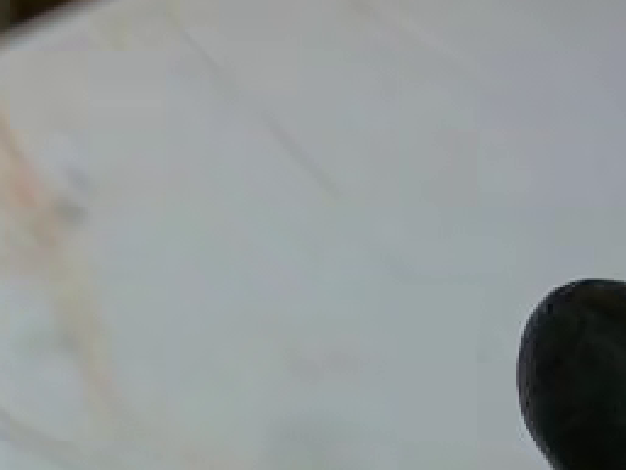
Which sits in front relative to the camera, the spot at (23, 325) or the spot at (169, 103)? Answer in a sentence.
In the comparison between the spot at (23, 325) and the spot at (169, 103), the closer to the camera is the spot at (23, 325).
Can you tell how far the spot at (169, 135) is from the camera? Report lengths in millimeters. Answer in a sentence.
The depth at the spot at (169, 135) is 418 mm.
What depth does the camera see the spot at (388, 286) at? Report lengths in millimeters. Answer in a sentence.
Seen from the camera, the spot at (388, 286) lies at a depth of 341 mm.
i need the depth for the spot at (135, 468)
Report lengths in millimeters. Answer in a sentence.
From where the picture was taken, the spot at (135, 468) is about 254 mm away.
How far into the scene is the spot at (266, 232), counting from the camera? Report lengths in millimeters. Answer in a sentence.
The z-distance from the camera to the spot at (266, 232) is 361 mm.
So how far away from us is the spot at (86, 410) in this picture? Report lengths in millimeters. Answer in a sentence.
The picture puts the spot at (86, 410) at a depth of 270 mm.
The spot at (266, 232) to the spot at (23, 325), how far? Report lengths in millimeters. Answer in a sentence.
Measured in 3D, the distance from the spot at (266, 232) to the spot at (23, 325) is 100 mm.
How much is the distance from the spot at (135, 468) to the spot at (388, 286)? Report lengths in millimeters. Answer in a sentence.
Between the spot at (135, 468) and the spot at (388, 286), the distance is 120 mm.
